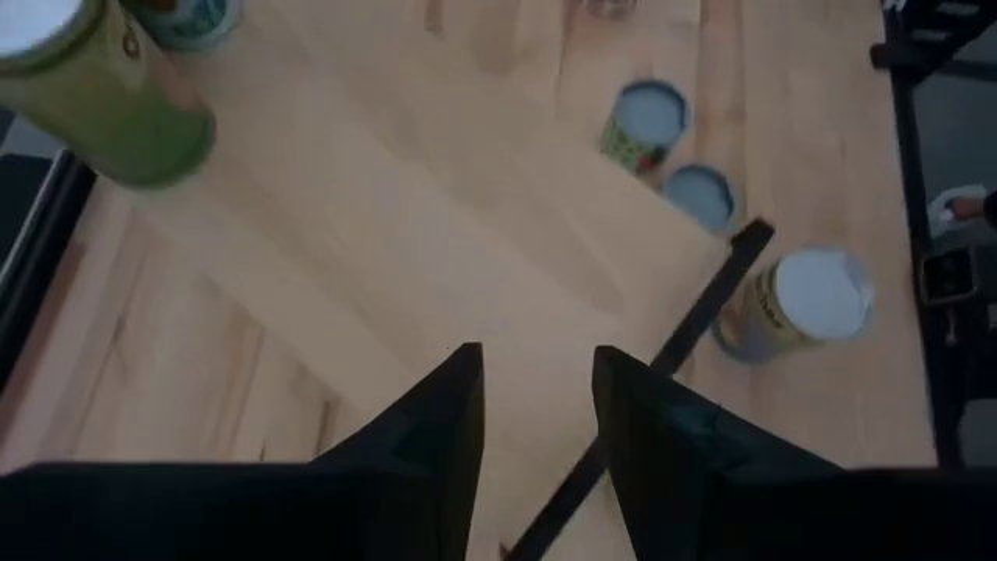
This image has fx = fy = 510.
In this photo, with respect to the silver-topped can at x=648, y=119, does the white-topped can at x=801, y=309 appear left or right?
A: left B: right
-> B
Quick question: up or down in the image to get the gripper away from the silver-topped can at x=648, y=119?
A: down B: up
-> A
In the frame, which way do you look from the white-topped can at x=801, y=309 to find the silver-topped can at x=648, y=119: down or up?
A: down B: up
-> B
